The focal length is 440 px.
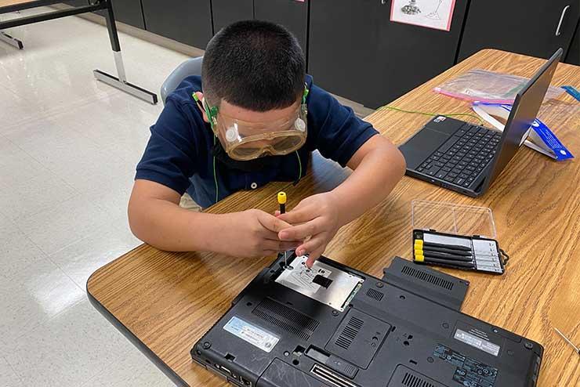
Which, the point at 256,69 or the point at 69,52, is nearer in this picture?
the point at 256,69

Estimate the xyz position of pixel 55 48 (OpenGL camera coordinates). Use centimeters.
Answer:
(-200, 124, -379)

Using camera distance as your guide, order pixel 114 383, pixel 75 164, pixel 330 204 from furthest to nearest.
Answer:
pixel 75 164 > pixel 114 383 > pixel 330 204

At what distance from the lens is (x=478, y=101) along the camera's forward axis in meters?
1.24

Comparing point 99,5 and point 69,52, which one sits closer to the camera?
point 99,5

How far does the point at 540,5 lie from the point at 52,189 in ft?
7.73

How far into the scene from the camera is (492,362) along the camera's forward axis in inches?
21.7

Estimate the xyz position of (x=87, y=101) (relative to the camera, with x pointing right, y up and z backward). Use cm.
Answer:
(-135, 61, -296)

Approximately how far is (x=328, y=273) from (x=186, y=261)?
24cm

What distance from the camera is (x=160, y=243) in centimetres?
76

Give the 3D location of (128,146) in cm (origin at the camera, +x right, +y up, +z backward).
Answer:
(-89, 26, -245)

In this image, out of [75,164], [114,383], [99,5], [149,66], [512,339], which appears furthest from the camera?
[149,66]

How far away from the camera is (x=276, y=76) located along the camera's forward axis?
77 cm

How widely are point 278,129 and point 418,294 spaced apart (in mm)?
357

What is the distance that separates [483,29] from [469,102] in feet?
3.55

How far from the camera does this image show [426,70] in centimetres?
235

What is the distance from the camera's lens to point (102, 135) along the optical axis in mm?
2564

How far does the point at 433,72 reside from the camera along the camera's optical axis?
2336 millimetres

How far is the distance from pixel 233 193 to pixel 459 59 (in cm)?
177

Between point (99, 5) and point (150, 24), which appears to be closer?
point (99, 5)

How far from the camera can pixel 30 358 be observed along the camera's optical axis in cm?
137

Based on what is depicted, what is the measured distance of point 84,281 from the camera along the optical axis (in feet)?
5.36

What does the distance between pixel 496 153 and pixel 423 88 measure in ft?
1.76
